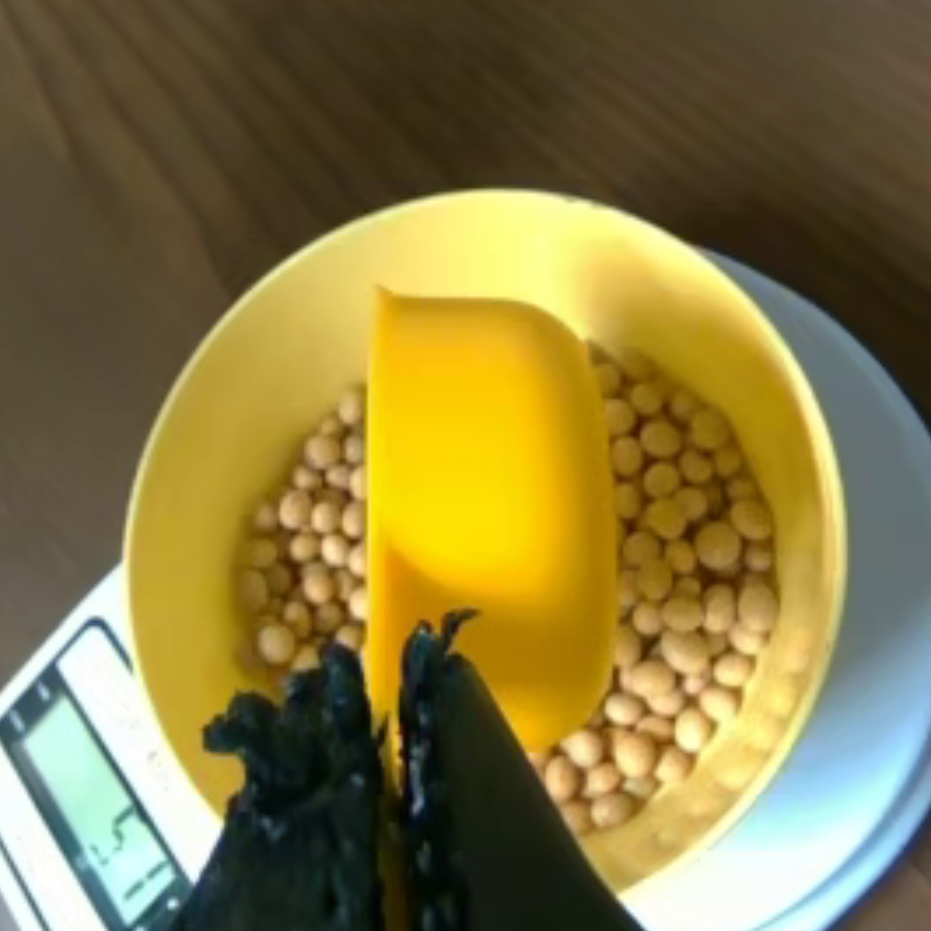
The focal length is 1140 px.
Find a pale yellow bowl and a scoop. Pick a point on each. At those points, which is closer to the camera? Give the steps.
Pale yellow bowl: pixel (498, 243), depth: about 20.4 cm
Scoop: pixel (491, 470), depth: about 13.1 cm
Depths: 13.1 < 20.4
Answer: scoop
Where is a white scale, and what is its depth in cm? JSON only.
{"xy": [89, 817], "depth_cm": 25.9}
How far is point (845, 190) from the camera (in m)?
0.262
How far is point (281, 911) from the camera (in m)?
0.063
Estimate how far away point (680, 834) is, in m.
0.162
